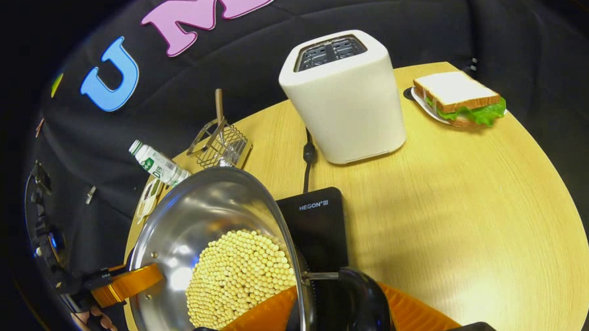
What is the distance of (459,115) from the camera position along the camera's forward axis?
0.224 m

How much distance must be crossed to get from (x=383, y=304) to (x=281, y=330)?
0.173 ft

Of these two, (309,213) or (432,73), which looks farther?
(432,73)

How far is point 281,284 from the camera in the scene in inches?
6.00

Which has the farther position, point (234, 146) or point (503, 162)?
point (234, 146)

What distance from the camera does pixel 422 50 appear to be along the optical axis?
20.81 inches

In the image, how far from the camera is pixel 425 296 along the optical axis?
5.41 inches

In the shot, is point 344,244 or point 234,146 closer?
point 344,244

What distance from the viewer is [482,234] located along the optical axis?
145 millimetres

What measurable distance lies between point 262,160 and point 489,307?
1.459 feet

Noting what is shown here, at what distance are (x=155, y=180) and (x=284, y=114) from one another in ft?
1.904

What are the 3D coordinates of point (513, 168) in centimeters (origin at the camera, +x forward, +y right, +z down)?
(16.1, 27.1, -1.0)

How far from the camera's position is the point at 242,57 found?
22.46 inches

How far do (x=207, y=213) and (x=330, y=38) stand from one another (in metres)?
0.346

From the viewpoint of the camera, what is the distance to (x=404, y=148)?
0.273m

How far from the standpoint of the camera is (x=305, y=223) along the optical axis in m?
0.216

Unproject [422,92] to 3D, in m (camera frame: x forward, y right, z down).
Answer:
(0.289, 0.202, -0.147)

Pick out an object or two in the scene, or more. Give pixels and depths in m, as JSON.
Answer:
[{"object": "table", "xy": [475, 214], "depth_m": 0.163}]
